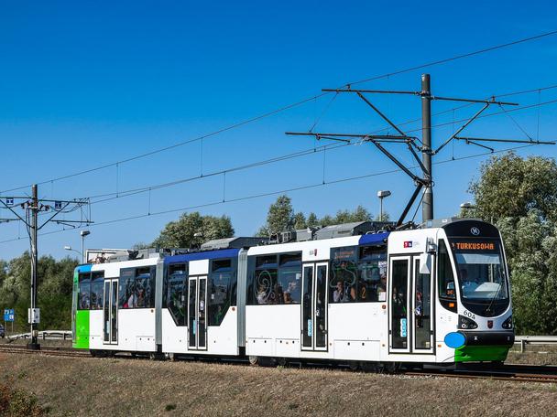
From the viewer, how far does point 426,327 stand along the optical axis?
23.7 metres

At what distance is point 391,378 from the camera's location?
74.8 feet

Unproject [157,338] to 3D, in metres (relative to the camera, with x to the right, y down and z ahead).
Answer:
(-4.35, 4.68, 35.95)

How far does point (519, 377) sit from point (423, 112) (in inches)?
377

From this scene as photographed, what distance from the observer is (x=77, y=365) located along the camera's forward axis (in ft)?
124

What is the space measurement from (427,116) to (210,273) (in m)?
9.06

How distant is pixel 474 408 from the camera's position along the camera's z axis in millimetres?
18564

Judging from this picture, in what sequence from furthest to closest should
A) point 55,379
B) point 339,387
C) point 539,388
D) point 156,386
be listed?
point 55,379
point 156,386
point 339,387
point 539,388

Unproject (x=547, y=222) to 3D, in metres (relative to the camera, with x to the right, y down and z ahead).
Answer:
(19.55, 1.03, 73.03)

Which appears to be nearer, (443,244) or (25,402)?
(443,244)

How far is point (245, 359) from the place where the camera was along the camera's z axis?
34.7m

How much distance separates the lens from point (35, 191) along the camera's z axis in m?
56.2

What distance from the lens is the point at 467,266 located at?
2371 cm

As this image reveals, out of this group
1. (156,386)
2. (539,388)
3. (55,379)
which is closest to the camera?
(539,388)

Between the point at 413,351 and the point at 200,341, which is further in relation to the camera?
the point at 200,341

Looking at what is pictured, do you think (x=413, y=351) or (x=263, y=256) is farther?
(x=263, y=256)

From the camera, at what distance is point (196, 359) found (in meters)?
35.5

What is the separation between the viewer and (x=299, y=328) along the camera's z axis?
28.2 m

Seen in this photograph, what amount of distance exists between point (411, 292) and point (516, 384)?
4.73 metres

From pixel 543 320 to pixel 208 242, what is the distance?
35070 millimetres

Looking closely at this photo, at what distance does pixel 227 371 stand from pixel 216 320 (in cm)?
429

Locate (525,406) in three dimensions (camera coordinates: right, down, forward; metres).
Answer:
(4.41, 3.54, 17.94)

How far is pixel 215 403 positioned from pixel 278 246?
236 inches
